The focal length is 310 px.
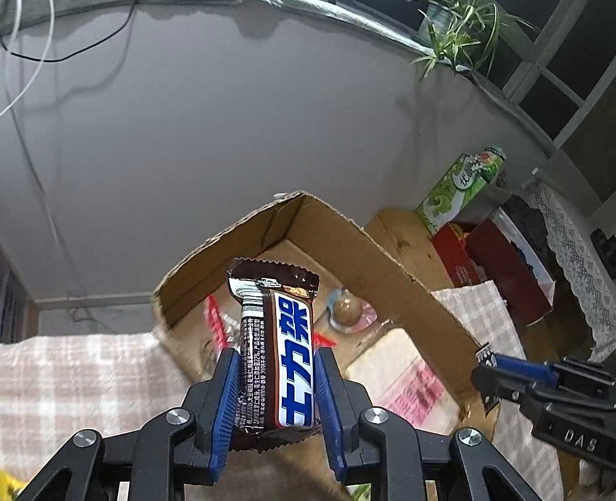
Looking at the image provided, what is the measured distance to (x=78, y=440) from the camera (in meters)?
0.053

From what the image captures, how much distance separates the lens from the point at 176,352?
161 millimetres

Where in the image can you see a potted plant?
[461,25]

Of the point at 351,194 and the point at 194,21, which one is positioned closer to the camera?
the point at 194,21

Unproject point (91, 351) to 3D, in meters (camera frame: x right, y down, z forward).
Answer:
(-0.154, 0.070, 0.176)

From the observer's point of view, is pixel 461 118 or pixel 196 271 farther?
pixel 461 118

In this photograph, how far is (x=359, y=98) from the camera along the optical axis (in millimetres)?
541

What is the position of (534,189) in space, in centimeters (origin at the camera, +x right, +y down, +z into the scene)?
(90.5, -25.9, 99.2)

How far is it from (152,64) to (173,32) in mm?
58

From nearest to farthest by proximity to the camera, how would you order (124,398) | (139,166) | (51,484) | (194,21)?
(51,484) < (124,398) < (194,21) < (139,166)

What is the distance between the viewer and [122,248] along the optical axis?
0.651 meters

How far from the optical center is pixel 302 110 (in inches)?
20.83

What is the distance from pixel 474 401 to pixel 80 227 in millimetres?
740

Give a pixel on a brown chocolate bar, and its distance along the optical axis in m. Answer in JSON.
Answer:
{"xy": [278, 351], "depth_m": 0.112}

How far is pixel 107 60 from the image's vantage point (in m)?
0.322

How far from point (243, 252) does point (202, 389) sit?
0.567 ft

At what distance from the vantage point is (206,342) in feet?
0.688

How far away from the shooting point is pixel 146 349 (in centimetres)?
19.6

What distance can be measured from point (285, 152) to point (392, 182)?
1.065 ft
